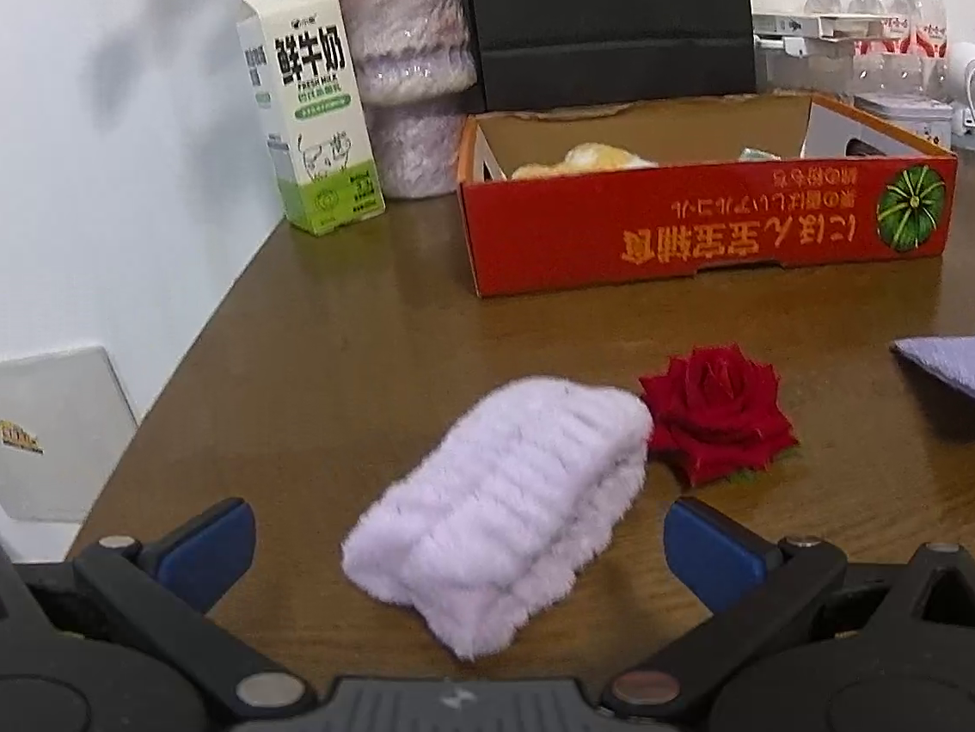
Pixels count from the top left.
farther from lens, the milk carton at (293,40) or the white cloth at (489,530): the milk carton
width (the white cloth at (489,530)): 2.3 in
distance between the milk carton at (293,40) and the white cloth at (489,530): 17.4 in
